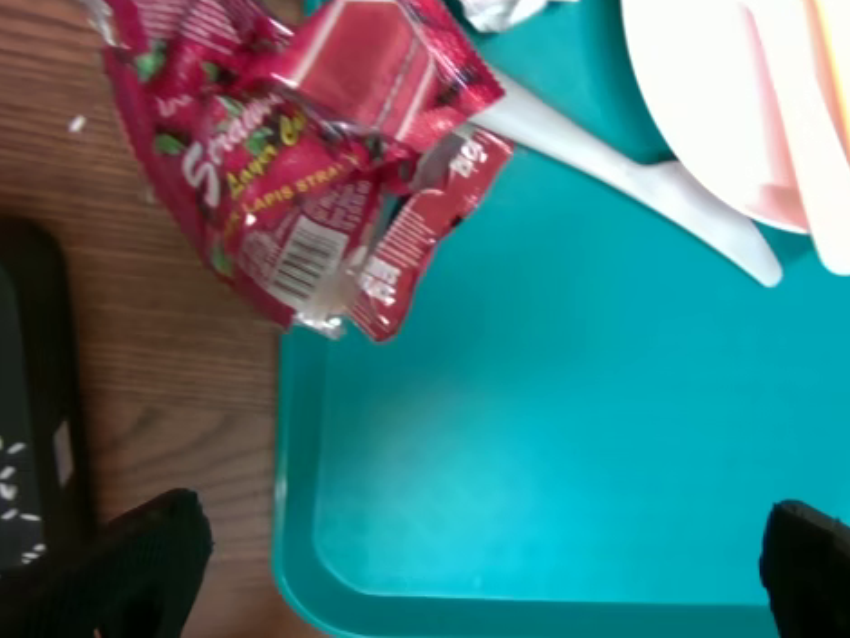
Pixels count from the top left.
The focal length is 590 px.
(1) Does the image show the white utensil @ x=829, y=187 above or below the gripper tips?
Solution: above
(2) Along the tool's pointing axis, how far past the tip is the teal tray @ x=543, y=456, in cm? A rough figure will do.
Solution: 14 centimetres
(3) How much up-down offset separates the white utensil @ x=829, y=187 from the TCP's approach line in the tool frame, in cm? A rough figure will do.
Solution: 2 centimetres up
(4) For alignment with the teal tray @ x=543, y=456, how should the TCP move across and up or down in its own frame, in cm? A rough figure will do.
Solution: 3 centimetres right / 10 centimetres down
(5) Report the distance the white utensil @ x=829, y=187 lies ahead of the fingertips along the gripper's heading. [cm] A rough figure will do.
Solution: 14 centimetres
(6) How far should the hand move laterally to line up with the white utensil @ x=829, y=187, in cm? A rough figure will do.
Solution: 12 centimetres right
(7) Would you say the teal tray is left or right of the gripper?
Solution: right
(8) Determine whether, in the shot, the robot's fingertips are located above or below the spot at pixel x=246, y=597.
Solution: above
